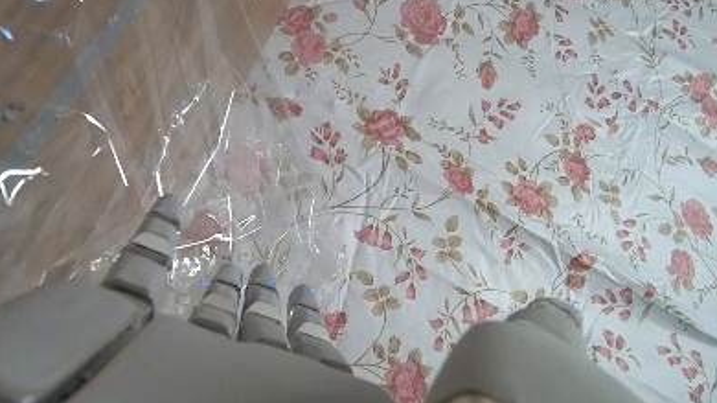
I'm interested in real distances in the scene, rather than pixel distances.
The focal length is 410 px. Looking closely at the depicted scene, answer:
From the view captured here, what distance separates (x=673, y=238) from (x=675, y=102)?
23.7 cm

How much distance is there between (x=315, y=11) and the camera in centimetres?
64.4

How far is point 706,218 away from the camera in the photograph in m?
0.745

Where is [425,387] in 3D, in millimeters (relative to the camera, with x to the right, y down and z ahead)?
(84, 221, 514)

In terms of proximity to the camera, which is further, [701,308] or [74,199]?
[701,308]

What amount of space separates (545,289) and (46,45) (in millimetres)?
632

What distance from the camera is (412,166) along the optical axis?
60.5 cm

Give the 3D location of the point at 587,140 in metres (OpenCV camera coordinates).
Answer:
(0.364, -0.084, 0.723)

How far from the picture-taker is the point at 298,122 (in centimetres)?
57.1

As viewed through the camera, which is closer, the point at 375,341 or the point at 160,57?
the point at 160,57

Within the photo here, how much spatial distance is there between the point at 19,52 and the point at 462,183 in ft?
1.771

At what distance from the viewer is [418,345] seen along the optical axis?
535mm

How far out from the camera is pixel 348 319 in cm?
52.0

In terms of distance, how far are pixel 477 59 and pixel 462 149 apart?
15.3cm

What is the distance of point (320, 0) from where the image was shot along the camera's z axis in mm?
654

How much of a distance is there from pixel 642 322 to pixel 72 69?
0.765 meters

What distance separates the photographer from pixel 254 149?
54.0 cm

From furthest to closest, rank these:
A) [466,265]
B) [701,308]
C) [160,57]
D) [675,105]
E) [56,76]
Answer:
[675,105] > [701,308] > [466,265] > [160,57] > [56,76]

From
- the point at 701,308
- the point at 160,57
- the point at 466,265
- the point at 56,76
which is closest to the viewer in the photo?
the point at 56,76

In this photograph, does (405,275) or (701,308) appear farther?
(701,308)

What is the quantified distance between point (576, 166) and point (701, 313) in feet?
0.922

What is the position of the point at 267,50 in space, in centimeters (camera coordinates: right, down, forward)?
(-13.2, -19.5, 59.6)

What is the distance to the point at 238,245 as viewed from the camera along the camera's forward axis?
0.501m
